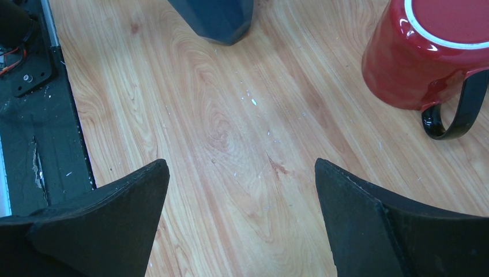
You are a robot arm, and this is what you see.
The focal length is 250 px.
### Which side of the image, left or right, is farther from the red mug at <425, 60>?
Left

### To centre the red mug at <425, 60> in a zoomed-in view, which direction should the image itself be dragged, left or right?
Left

